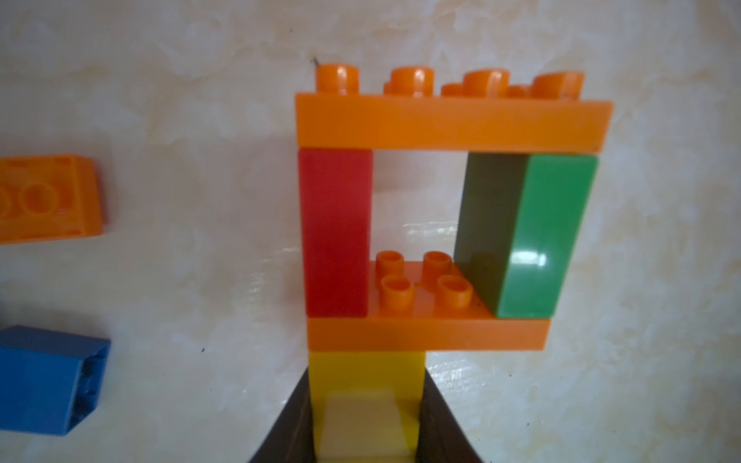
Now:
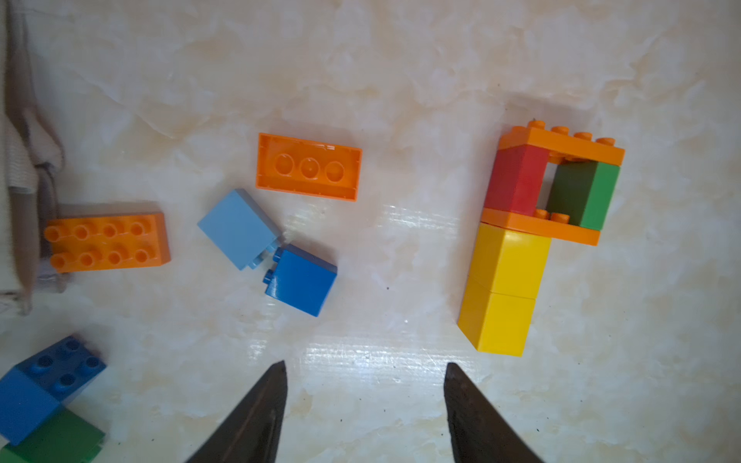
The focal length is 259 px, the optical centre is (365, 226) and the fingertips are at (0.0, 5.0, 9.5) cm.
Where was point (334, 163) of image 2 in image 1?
[33, 186]
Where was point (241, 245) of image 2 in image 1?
out of view
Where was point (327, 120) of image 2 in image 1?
[35, 125]
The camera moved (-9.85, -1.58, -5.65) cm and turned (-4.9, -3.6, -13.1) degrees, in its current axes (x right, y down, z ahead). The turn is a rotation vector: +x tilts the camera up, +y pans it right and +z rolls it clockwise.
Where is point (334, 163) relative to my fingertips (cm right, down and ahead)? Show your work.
Match in image 1: (33, 186)
Lens distortion: small
Corrected for the turn = (33, 186) rotated by (4.9, 3.6, 13.1) degrees = (83, 97)
Parallax in x = 83 - 334 = -251 px
Pixels from centre = 83 - 365 = -282 px
Depth = (focal length * move right - pixels from centre * move ahead) / parallax = (259 * (-9.85) - (-282) * (-5.65)) / (-251) = (-2551.15 - 1593.3) / (-251) = -4144.45 / (-251) = 16.5 cm
Right of the camera ≈ -2.0 cm
Down from the camera ≈ -3.7 cm
From the fingertips = (right, down, depth) - fingertips = (-2.0, -3.7, 16.5) - (0.0, 5.0, 9.5) = (-2.0, -8.7, 7.0) cm
Between the fingers? no
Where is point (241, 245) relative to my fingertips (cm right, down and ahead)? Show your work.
Match in image 1: out of view, so can't triangulate
Depth ≈ 16.5 cm
Right of the camera = (x - centre x) * depth / focal length = (241 - 365) * 16.5 / 259 = -7.9 cm
Down from the camera = (y - centre y) * depth / focal length = (245 - 226) * 16.5 / 259 = 1.2 cm
From the fingertips = (right, down, depth) - fingertips = (-7.9, 1.2, 16.5) - (0.0, 5.0, 9.5) = (-7.9, -3.8, 7.0) cm
Between the fingers? no
